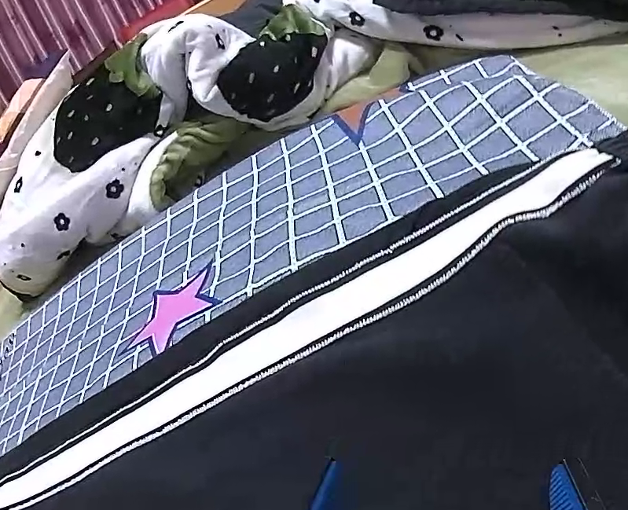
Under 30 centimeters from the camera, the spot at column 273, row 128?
no
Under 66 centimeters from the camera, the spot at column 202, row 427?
yes
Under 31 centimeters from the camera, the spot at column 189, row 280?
no
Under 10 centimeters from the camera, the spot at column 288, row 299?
no
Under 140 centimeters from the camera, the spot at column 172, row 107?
yes
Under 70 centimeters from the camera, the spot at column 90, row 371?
yes
